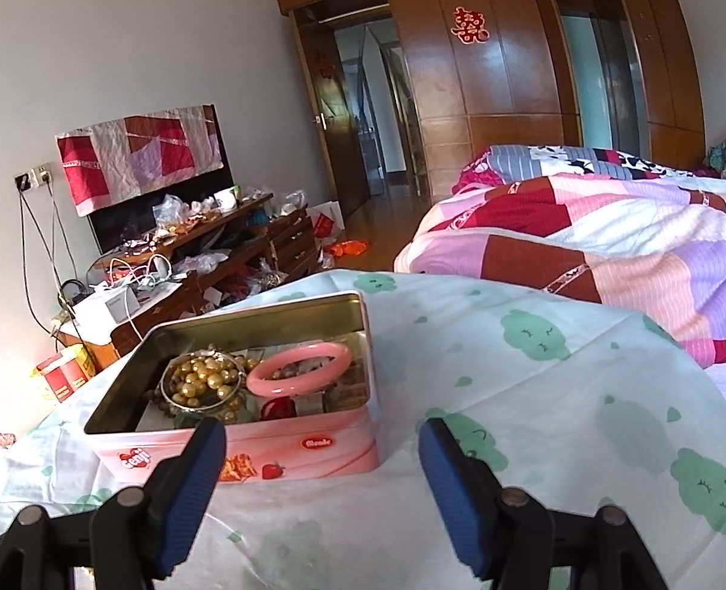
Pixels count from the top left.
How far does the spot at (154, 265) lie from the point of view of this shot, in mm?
1184 millimetres
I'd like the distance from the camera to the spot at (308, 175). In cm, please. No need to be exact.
292 centimetres
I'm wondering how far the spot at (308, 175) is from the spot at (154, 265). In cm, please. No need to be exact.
197 centimetres
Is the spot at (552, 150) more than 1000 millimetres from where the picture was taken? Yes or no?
Yes
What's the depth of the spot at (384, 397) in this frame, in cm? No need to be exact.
25 centimetres
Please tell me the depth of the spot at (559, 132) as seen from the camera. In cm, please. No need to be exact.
241 centimetres
